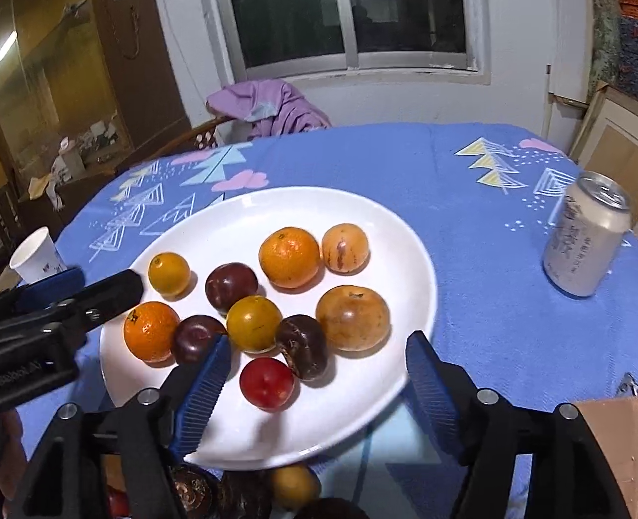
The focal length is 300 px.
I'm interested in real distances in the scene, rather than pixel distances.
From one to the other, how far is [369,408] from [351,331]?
1.82 inches

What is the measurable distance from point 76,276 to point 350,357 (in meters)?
0.20

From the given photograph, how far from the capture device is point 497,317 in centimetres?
19.5

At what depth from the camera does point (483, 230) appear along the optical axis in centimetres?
26.5

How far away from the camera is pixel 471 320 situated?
19.9 centimetres

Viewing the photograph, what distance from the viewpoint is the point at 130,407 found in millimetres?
66

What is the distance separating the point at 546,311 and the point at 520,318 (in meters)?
0.03

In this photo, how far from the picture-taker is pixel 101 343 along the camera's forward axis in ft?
0.60

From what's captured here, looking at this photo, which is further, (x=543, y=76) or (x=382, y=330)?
(x=543, y=76)

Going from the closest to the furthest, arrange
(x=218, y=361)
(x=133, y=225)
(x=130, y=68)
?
1. (x=218, y=361)
2. (x=133, y=225)
3. (x=130, y=68)

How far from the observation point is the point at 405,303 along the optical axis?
0.648ft

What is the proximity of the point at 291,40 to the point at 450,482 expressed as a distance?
1.51 metres

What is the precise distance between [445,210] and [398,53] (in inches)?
45.54

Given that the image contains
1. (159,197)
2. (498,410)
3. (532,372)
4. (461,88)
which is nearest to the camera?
(498,410)

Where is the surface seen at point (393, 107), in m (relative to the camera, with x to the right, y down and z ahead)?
(0.313, -0.640, 1.144)

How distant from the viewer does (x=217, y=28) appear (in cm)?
102.9

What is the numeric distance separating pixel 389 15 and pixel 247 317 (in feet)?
4.49

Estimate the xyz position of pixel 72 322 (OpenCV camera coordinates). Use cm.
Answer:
(-9.5, 2.4, 8.7)

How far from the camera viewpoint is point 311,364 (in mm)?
154

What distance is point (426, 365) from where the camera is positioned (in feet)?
0.32

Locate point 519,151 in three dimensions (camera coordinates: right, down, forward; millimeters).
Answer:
(298, -161, 361)

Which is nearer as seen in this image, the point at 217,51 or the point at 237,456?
the point at 237,456

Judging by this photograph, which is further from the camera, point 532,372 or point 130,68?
point 130,68
